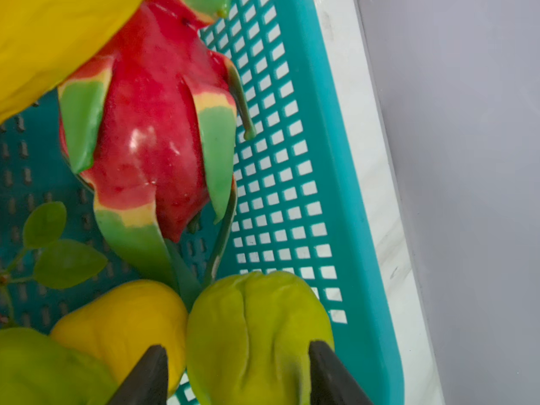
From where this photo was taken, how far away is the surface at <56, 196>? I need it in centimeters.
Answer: 15.9 centimeters
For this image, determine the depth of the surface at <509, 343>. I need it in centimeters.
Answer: 33.3 centimeters
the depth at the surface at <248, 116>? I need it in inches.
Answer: 5.8 inches
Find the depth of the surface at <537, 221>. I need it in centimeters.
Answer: 30.5 centimeters
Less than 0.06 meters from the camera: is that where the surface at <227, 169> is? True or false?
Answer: false
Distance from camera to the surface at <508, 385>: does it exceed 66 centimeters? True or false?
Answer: false
